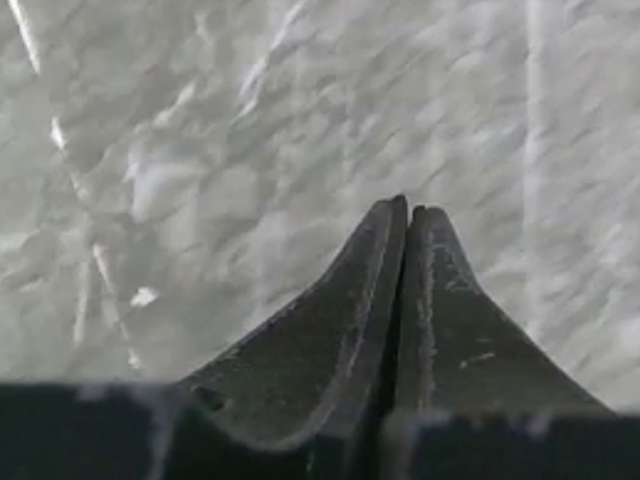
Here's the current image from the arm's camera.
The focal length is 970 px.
Between the surface at x=359, y=327 and the surface at x=342, y=236, the lens is nearest to the surface at x=359, y=327.
Between the surface at x=90, y=273 and the surface at x=621, y=124, the lens is nearest to the surface at x=90, y=273.
Between the surface at x=564, y=8 and the surface at x=416, y=330, the lens is nearest to the surface at x=416, y=330.
From the viewpoint of this photo, the surface at x=302, y=105 is 0.332 m away.
The Euclidean distance from the surface at x=342, y=236 to the surface at x=359, y=327 measures 0.238 m.
The distance separating the surface at x=621, y=124 and the surface at x=90, y=273 is roughly 0.209 m.
